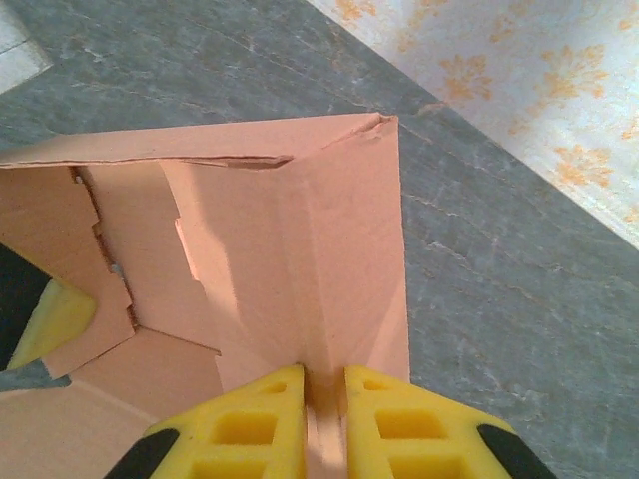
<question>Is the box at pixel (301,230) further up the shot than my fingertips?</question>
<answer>yes</answer>
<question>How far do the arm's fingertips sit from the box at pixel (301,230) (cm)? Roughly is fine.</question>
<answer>4</answer>
